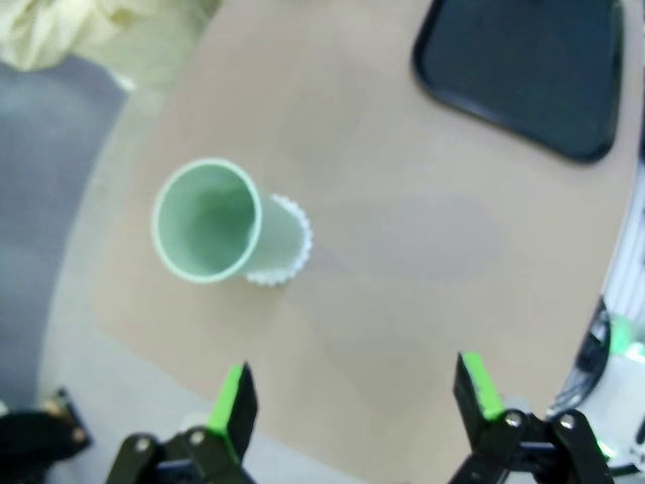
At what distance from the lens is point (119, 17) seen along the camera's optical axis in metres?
0.447

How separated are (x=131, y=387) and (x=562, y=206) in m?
1.968

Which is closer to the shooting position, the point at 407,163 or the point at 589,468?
the point at 589,468

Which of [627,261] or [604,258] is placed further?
[627,261]

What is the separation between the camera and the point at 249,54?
426 millimetres

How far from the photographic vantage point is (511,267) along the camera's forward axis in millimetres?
352

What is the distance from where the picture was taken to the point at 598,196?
0.332 metres

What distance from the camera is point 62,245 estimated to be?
1767 mm

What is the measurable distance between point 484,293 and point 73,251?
6.909 ft

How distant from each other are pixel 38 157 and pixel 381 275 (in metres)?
2.382

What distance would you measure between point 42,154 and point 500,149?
243.7 centimetres

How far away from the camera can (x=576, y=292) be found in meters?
0.333

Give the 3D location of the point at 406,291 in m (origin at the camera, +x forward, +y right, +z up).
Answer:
(0.373, 0.088, -0.045)

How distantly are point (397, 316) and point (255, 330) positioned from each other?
0.520 ft

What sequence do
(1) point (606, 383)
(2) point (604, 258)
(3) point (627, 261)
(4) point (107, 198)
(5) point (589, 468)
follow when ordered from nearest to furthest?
1. (5) point (589, 468)
2. (2) point (604, 258)
3. (1) point (606, 383)
4. (3) point (627, 261)
5. (4) point (107, 198)

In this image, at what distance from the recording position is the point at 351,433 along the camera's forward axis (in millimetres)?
377

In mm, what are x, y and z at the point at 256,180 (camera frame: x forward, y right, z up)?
(413, -75, 77)

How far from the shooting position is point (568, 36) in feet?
1.117

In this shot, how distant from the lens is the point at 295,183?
40.3cm

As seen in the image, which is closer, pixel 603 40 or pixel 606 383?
pixel 603 40

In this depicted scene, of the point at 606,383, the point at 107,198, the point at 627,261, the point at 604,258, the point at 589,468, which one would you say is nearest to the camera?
the point at 589,468

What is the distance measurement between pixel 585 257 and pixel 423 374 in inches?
8.77

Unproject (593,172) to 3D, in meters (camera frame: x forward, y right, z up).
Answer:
(0.334, 0.312, 0.086)
